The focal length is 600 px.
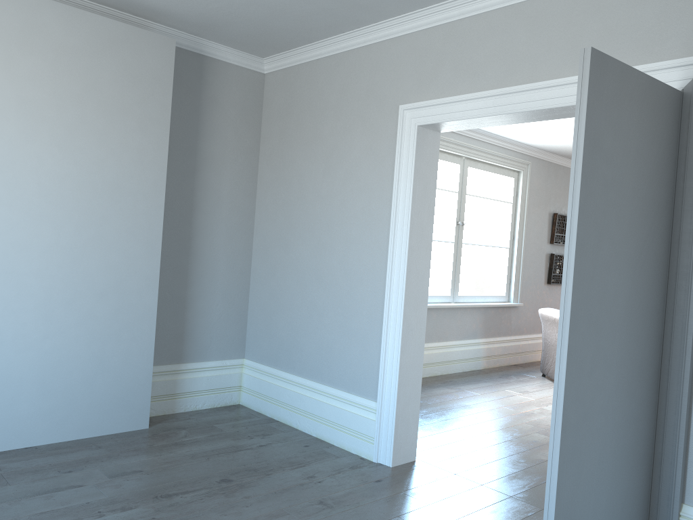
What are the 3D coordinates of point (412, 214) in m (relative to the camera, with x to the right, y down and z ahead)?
(0.40, -0.25, 3.62)

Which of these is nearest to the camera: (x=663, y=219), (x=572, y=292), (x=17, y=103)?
(x=572, y=292)

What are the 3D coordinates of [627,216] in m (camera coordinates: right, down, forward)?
(1.08, -0.15, 2.31)

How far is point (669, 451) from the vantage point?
98.5 inches

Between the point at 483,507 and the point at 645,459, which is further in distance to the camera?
the point at 483,507

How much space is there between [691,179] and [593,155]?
25.6 inches

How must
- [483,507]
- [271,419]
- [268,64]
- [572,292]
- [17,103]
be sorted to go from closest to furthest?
[572,292], [483,507], [17,103], [271,419], [268,64]

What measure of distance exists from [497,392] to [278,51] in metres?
3.77

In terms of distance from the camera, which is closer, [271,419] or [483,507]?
[483,507]

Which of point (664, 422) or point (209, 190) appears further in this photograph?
point (209, 190)

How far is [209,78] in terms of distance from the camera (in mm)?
4485

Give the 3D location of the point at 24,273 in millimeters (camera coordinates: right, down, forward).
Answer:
(-1853, 98, 3448)

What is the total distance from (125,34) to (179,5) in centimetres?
39

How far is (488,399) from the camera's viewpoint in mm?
5594

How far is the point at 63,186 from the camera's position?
3568 millimetres

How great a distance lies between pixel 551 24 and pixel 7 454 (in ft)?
12.3

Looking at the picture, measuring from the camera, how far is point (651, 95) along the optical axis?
7.79ft

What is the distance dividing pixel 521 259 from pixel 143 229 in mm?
5083

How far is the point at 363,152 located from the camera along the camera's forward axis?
3951 mm

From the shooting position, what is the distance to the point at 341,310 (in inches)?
159

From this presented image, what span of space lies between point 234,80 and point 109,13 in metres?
1.02

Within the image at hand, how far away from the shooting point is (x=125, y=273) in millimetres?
3855

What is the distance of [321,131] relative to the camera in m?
4.27
